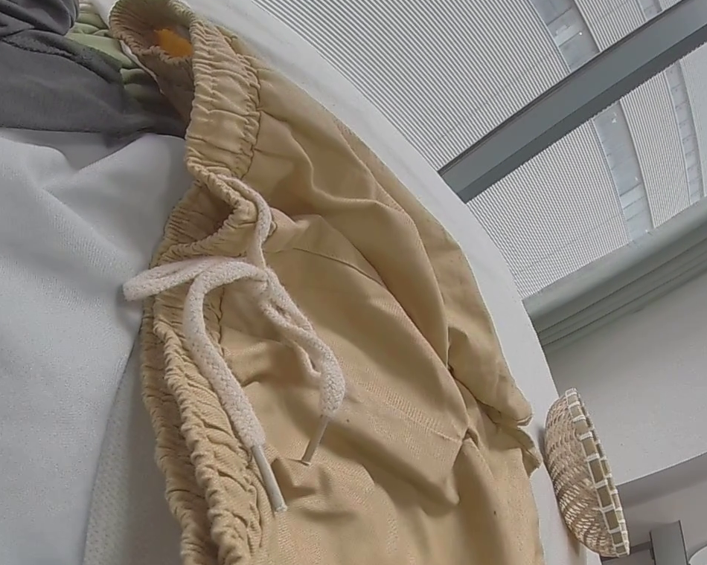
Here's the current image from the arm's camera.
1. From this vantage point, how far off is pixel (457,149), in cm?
151.1cm
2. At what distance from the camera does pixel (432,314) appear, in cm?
24.4cm
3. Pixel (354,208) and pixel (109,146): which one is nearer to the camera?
Pixel (109,146)
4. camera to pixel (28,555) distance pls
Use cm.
5.0cm
